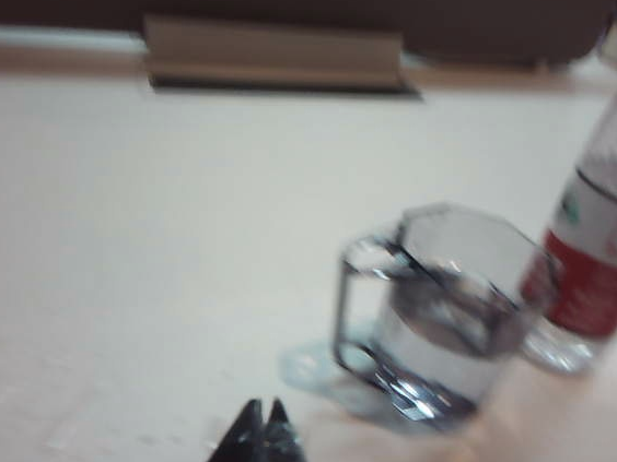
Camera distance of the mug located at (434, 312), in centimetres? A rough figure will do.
Roughly 23 cm from the viewpoint.
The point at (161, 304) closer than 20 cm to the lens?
no
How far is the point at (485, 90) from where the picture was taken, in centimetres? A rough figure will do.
It's 80 cm away.
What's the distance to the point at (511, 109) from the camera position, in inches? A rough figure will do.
That's 29 in.
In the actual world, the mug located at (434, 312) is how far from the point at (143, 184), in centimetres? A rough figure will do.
Just about 30 cm.
